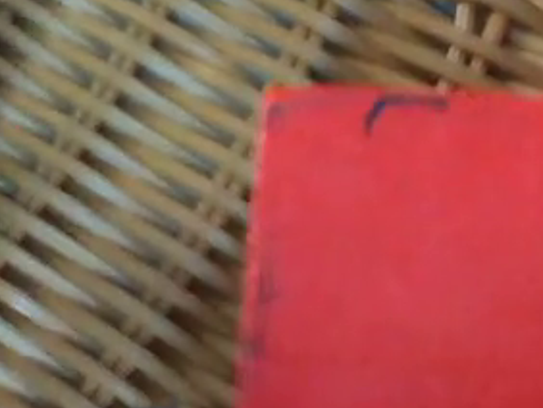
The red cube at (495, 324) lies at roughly 4.8 inches from the camera.
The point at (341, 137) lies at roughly 5.0 inches from the camera.
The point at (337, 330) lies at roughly 4.8 inches from the camera.
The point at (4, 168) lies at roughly 7.2 inches from the camera.
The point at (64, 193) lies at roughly 7.1 inches from the camera.
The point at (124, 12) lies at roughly 7.3 inches from the camera.
